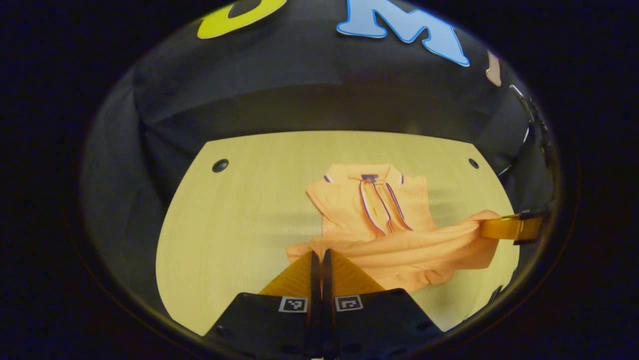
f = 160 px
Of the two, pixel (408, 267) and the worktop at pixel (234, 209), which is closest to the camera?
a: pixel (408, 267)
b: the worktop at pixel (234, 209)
a: pixel (408, 267)
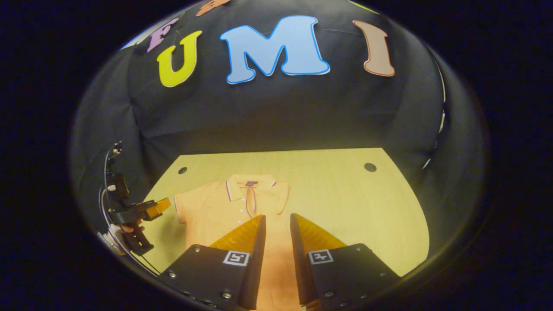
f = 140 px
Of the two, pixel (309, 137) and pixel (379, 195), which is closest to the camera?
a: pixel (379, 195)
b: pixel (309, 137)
a: pixel (379, 195)
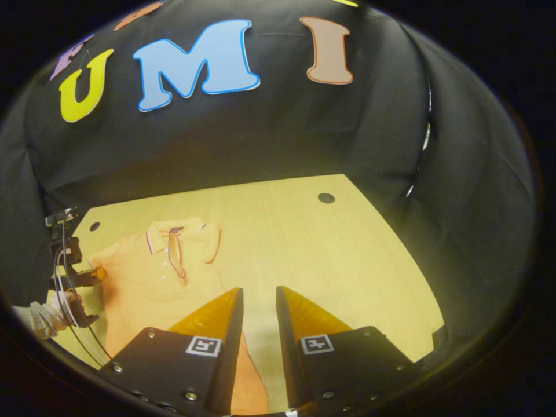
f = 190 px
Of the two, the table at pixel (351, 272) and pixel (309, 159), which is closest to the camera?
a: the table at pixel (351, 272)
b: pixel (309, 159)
a: the table at pixel (351, 272)
